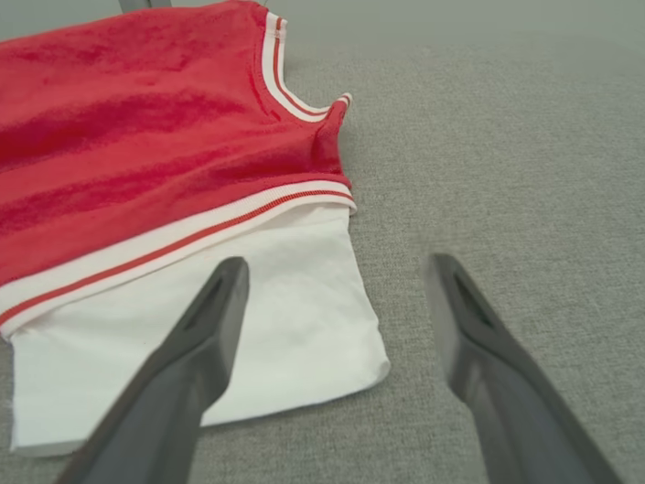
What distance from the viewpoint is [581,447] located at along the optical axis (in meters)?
0.063

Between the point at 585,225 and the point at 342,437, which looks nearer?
the point at 342,437

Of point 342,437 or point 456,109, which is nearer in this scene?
point 342,437

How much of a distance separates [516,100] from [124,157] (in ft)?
0.830

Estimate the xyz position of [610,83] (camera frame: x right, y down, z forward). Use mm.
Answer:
(214, -118, 329)

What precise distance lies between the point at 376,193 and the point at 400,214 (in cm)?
1.9

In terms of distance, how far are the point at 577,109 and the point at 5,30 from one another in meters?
0.786

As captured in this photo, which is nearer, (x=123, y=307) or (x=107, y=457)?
(x=107, y=457)

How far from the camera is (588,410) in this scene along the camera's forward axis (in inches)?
6.08

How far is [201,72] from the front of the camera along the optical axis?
0.299 metres

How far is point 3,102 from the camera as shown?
0.244 meters

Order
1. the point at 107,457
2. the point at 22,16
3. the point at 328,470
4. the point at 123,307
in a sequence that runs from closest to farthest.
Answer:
the point at 107,457 < the point at 328,470 < the point at 123,307 < the point at 22,16

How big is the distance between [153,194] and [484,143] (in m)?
0.185

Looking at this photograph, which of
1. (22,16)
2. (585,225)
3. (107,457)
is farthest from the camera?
(22,16)

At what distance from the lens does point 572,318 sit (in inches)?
6.99

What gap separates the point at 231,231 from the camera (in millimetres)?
199

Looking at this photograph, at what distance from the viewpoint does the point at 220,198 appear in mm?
207

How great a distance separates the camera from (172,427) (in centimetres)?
6.9

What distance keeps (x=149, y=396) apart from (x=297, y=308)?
10.2 centimetres

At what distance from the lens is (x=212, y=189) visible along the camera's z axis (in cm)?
20.9

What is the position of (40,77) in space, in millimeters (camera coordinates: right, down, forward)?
(-167, -98, 262)

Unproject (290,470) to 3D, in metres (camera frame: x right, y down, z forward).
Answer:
(-0.010, 0.072, 0.143)

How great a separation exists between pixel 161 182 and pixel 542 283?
0.181 meters
